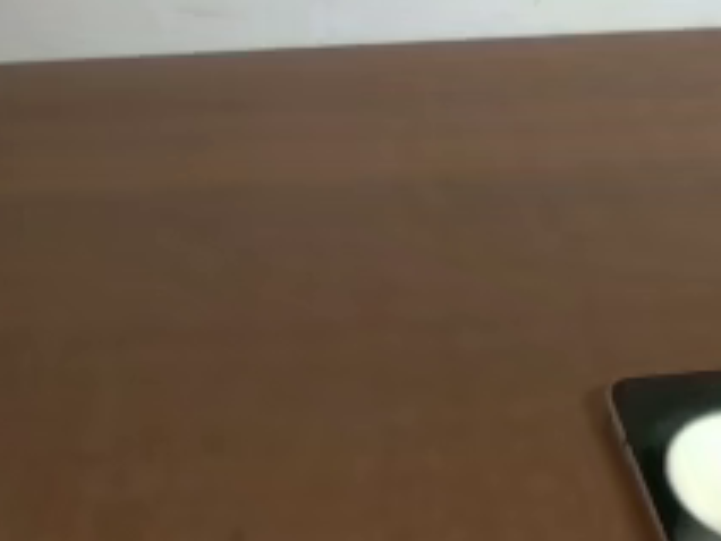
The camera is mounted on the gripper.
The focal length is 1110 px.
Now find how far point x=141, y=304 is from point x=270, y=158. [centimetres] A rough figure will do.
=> The distance of point x=270, y=158 from point x=141, y=304 is about 12 cm.
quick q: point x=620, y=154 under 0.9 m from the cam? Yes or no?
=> Yes
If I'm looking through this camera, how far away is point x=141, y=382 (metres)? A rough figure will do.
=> From the lens, point x=141, y=382 is about 0.39 m away.
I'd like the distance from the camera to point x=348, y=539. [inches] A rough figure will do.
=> In camera coordinates, point x=348, y=539 has a depth of 13 in.
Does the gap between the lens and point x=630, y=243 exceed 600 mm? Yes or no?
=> No
